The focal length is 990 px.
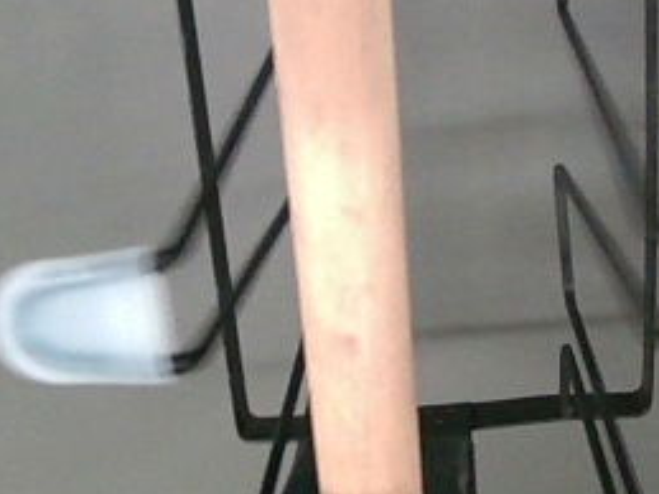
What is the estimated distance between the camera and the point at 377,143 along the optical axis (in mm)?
96

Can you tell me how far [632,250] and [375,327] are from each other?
0.318 m

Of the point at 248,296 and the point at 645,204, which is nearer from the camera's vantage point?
the point at 645,204

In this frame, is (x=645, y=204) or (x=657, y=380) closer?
(x=645, y=204)

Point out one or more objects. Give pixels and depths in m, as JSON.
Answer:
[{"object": "rod", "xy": [321, 54], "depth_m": 0.093}]

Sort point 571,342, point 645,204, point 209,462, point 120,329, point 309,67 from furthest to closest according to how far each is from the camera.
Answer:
point 209,462
point 571,342
point 645,204
point 120,329
point 309,67

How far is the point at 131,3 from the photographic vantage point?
39.4cm

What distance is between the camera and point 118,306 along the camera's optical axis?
0.495 feet

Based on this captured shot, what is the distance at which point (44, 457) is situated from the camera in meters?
0.491

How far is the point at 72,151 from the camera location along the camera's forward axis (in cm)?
42.4

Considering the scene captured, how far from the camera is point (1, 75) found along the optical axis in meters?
0.416

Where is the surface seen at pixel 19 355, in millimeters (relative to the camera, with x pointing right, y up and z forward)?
(-46, -16, 156)

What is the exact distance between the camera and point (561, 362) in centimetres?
41.7

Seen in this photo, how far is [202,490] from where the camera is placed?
0.485 metres

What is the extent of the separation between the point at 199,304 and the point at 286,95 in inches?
13.95

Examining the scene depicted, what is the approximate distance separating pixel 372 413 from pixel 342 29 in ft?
0.141

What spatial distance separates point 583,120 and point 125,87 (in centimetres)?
18.6

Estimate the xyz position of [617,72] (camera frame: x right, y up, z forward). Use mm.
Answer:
(113, 68, 372)
